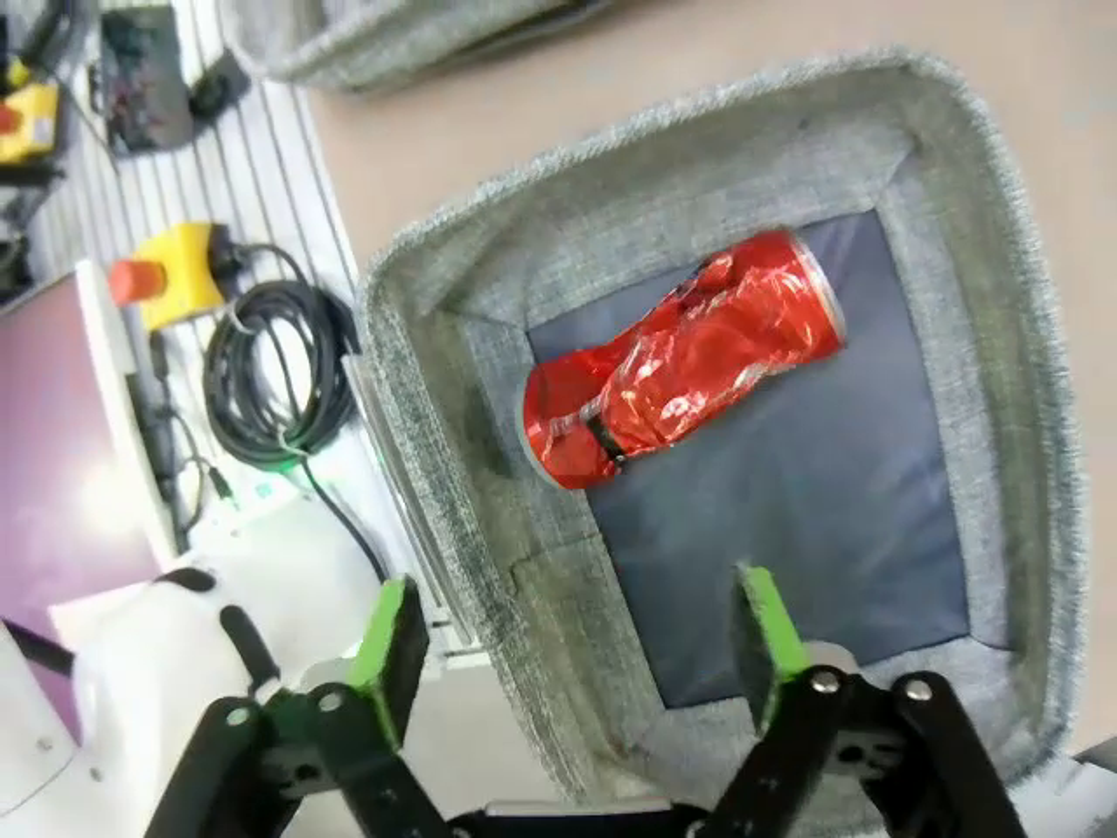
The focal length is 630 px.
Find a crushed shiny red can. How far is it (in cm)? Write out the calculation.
Location: (678, 362)
Opposite edges: (529, 443), (823, 275)
Apparent size = sqrt((823 - 529)^2 + (443 - 275)^2) = 339 px
True size ≈ 13.1 cm
Depth = focal length * true size / apparent size = 630 * 13.1 / 339 = 24.3 cm
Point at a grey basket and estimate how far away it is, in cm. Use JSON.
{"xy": [993, 315], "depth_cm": 19.9}
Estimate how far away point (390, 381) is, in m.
0.216
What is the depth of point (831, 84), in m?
0.162
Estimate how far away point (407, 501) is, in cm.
22.9
